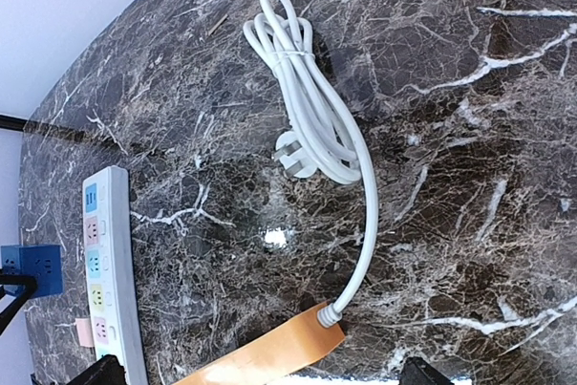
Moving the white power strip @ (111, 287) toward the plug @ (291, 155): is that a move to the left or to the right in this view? right
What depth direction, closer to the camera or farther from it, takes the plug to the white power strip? farther
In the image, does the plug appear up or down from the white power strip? up
